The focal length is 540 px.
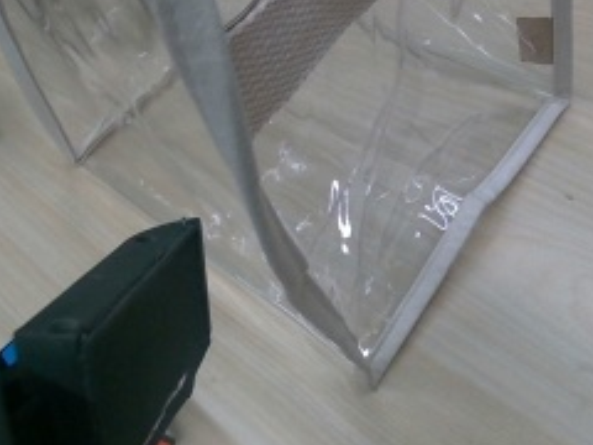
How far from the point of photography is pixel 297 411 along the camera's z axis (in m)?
0.241

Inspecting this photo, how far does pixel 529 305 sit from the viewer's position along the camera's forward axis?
23.6 centimetres

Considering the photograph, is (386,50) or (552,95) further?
(386,50)

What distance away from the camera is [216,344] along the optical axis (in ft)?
0.885

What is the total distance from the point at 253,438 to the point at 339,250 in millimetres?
97

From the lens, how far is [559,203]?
0.259m

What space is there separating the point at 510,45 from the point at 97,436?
335 millimetres

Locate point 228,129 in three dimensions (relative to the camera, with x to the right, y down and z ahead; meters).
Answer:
(-0.013, -0.019, 0.111)

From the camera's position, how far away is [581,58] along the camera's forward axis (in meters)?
0.307

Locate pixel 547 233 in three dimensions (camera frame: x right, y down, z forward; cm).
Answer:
(12.5, 0.6, 25.2)

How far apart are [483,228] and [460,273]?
0.028 m

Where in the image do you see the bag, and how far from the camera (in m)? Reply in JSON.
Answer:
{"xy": [352, 134], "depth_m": 0.320}

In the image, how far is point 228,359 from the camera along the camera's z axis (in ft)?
0.866

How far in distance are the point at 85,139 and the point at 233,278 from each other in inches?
6.31

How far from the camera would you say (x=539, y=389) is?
217 mm

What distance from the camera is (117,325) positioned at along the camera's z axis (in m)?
0.071

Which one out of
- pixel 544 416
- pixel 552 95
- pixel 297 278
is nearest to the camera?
pixel 297 278

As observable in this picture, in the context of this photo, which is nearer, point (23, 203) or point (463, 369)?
point (463, 369)
